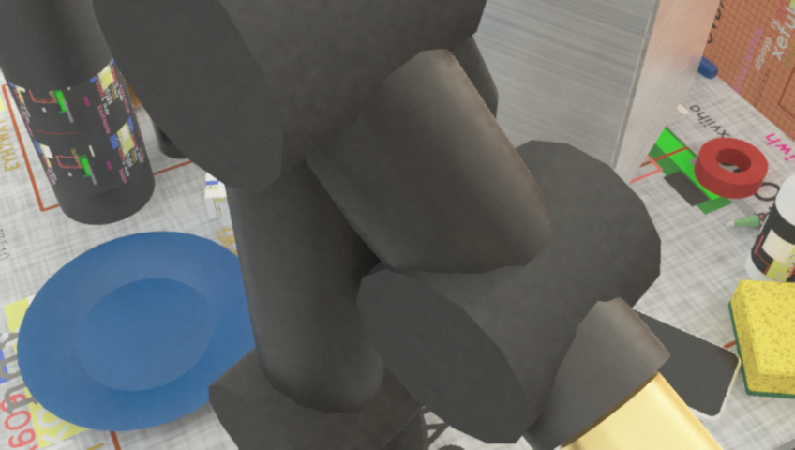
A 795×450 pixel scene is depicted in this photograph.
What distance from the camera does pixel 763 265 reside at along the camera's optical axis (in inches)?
28.27

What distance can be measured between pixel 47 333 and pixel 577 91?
1.506 feet

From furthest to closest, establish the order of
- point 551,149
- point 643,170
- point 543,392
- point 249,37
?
point 643,170
point 551,149
point 543,392
point 249,37

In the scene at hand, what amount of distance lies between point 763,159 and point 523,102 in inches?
10.10

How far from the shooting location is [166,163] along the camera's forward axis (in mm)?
830

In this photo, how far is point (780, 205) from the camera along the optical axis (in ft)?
2.226

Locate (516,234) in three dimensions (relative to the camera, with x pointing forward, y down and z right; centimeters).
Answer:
(36.3, 0.4, 5.0)

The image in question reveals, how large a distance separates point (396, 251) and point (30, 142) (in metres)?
0.611

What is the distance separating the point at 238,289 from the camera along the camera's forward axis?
71.4 centimetres

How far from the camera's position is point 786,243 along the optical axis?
0.688 metres

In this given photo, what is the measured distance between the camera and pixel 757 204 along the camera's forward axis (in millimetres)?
795

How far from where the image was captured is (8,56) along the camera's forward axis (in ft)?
2.105

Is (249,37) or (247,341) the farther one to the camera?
(247,341)

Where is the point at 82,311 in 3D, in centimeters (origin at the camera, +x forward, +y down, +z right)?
(70.8, 7.1, -25.7)

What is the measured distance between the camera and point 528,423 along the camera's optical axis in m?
0.370

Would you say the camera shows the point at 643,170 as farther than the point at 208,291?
Yes

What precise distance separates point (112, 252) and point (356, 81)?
1.651 ft
